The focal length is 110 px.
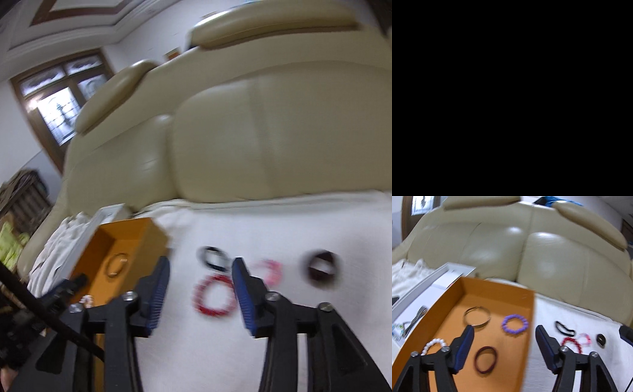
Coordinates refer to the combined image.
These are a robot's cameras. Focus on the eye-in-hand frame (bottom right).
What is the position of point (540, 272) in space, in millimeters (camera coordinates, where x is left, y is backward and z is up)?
(-101, -390, 76)

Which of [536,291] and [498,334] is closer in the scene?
[498,334]

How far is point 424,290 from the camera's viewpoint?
289 mm

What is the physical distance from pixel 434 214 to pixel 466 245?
1.809 ft

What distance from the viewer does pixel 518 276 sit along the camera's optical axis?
43.2 centimetres

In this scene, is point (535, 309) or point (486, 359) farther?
point (535, 309)

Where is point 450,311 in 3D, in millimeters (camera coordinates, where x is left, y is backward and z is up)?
(156, -250, -44)

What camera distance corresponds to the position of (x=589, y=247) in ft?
1.25

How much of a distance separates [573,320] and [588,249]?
30.8cm

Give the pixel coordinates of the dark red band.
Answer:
(485, 359)

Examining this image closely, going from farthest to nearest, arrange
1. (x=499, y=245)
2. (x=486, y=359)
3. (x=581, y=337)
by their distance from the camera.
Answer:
(x=499, y=245) > (x=581, y=337) > (x=486, y=359)

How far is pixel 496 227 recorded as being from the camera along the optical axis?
44.4 cm

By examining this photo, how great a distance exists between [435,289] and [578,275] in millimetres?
493

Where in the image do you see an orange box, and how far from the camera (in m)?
(449, 300), 0.241 m

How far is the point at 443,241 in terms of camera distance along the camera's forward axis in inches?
16.51

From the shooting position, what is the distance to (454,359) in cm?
6.2

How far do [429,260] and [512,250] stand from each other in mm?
400

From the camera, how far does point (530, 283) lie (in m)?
0.40

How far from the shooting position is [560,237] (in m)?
0.40
